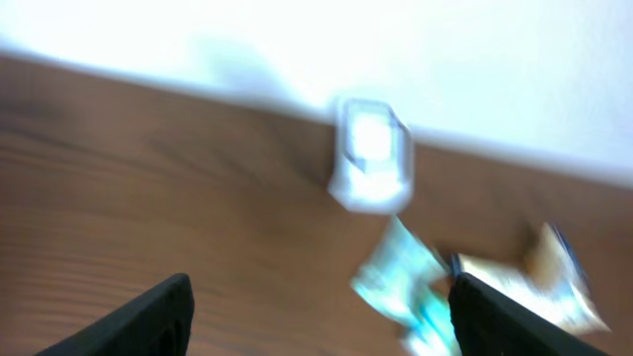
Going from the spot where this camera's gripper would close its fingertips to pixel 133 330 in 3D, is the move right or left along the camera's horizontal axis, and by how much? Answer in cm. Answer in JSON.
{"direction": "left", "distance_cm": 4.1}

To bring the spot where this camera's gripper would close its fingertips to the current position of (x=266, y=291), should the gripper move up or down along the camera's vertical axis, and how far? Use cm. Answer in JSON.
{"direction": "down", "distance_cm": 10.6}

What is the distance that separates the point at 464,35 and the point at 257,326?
416 mm

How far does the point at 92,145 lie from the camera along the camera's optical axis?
0.428m

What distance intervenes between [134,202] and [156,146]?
0.086m

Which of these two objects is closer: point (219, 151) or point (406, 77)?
point (406, 77)

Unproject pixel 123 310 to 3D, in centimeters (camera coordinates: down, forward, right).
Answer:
(3.0, 7.3, -4.5)

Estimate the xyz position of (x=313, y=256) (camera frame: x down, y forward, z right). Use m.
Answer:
(0.105, 0.433, -0.008)

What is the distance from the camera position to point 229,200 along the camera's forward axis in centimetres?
44.1

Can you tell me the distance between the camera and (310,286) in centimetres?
41.4

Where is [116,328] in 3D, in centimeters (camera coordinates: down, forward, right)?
(3.1, 6.6, -4.2)

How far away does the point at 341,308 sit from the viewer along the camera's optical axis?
411mm

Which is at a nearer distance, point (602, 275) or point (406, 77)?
point (406, 77)

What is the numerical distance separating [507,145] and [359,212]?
0.924ft

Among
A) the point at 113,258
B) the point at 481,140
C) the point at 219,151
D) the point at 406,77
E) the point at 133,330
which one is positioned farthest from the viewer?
the point at 481,140

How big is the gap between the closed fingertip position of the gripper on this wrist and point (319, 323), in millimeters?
333

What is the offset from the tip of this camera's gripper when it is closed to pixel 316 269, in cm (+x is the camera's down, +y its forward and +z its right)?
(8.7, 33.1, -0.2)

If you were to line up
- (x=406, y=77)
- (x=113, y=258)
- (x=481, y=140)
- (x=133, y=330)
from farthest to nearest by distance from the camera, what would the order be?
(x=481, y=140), (x=406, y=77), (x=113, y=258), (x=133, y=330)

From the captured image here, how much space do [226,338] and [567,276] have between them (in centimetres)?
47.4

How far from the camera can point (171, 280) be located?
0.089 meters

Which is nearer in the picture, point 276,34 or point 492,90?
point 276,34

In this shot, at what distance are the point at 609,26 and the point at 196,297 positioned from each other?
0.552 m

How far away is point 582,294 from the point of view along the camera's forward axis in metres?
0.430

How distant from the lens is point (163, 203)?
0.417 meters

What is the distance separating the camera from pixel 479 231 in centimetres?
52.3

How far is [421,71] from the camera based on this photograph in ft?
1.364

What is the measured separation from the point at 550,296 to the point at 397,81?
37.5 centimetres
